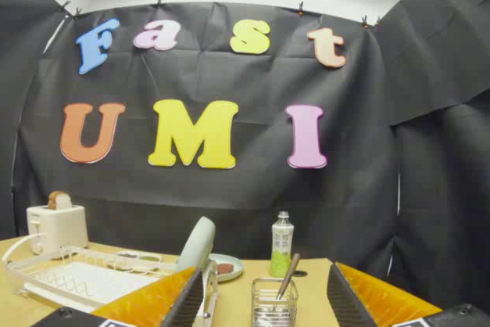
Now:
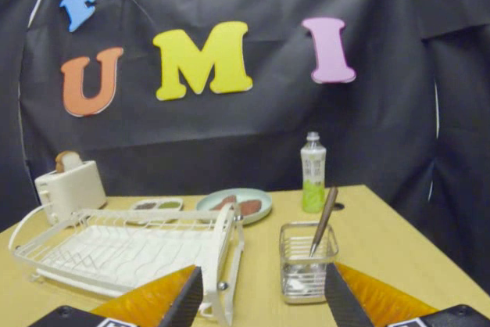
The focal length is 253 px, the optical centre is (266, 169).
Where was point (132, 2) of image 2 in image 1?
[141, 60]
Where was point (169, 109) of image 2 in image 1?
[157, 174]
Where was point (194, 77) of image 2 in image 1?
[184, 148]
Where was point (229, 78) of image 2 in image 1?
[215, 155]
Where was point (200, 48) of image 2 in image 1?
[194, 122]
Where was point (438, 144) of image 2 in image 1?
[398, 224]
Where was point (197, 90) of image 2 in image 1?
[185, 161]
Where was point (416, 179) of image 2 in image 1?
[376, 255]
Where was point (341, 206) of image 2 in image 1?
[303, 273]
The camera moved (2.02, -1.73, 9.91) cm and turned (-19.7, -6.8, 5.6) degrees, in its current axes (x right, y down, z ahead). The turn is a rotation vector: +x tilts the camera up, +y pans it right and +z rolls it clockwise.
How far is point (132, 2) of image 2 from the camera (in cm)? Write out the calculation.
Match in image 1: (141, 60)
Lens distortion: too large to triangulate
Depth: about 68.9 cm
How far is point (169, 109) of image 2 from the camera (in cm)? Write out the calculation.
Match in image 1: (157, 174)
Lens distortion: too large to triangulate
Depth: about 83.8 cm
